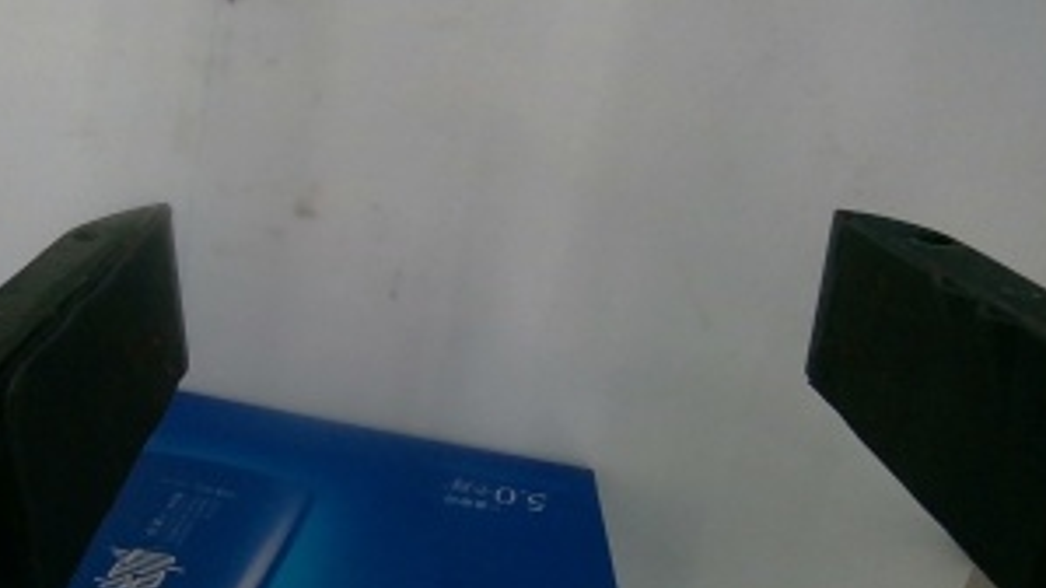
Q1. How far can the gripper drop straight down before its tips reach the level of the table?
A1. 145 millimeters

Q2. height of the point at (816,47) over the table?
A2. 0 millimeters

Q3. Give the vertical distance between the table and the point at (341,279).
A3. 0 millimeters

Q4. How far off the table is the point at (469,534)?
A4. 53 millimeters

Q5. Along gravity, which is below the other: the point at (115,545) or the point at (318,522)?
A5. The point at (318,522)

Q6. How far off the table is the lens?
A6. 255 millimeters

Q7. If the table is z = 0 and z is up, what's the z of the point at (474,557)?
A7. 63 millimeters

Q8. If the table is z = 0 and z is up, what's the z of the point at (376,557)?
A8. 71 millimeters

